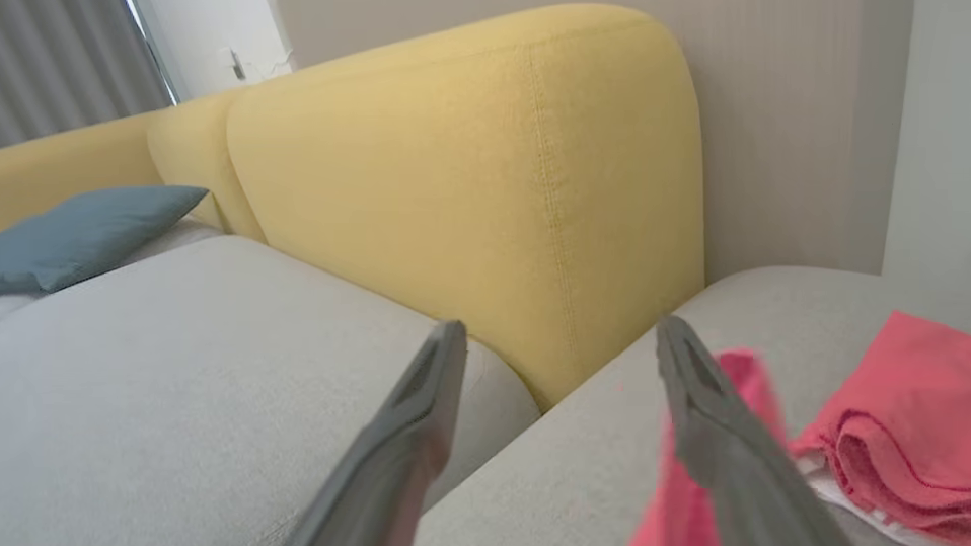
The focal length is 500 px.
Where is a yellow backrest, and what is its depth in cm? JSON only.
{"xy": [477, 178], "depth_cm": 52.6}
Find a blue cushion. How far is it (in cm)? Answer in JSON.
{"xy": [71, 233], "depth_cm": 113.1}
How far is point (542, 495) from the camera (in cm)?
33.6
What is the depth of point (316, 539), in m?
0.060
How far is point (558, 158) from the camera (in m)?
0.481
